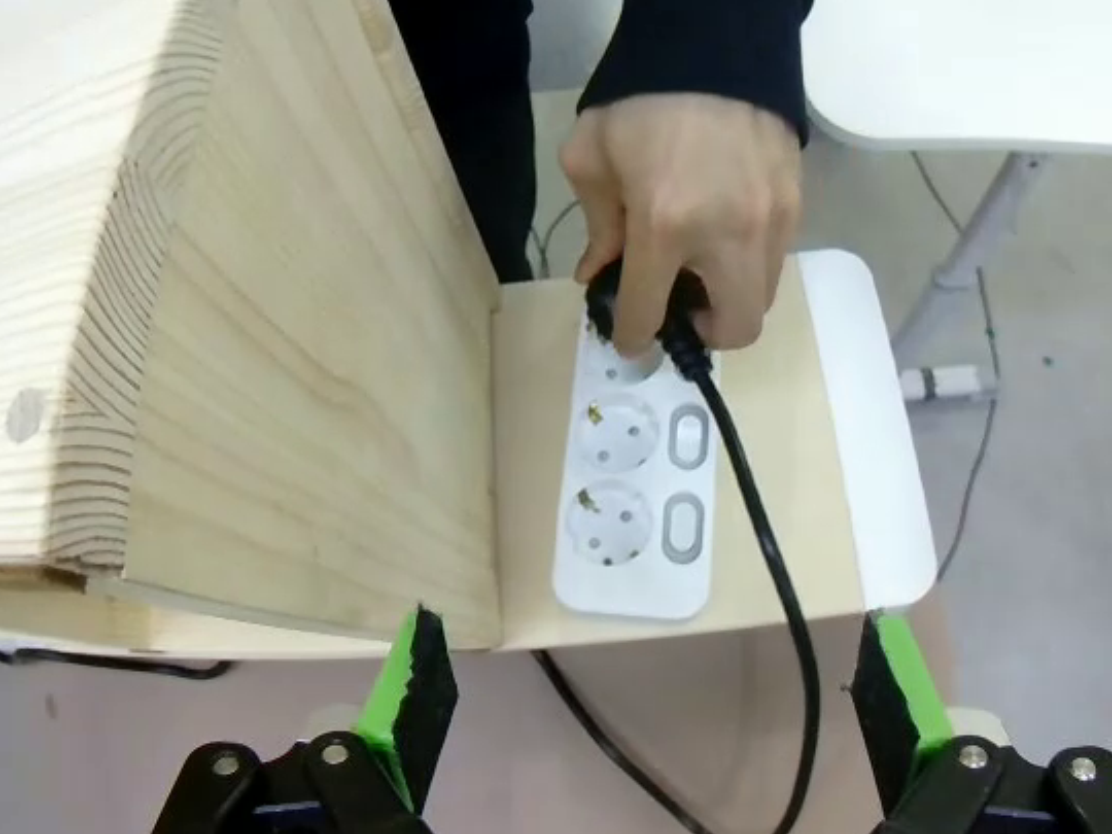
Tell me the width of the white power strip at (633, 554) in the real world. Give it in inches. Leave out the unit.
2.7

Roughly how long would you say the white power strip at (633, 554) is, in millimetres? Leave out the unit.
122

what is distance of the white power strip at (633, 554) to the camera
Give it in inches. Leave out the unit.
12.6

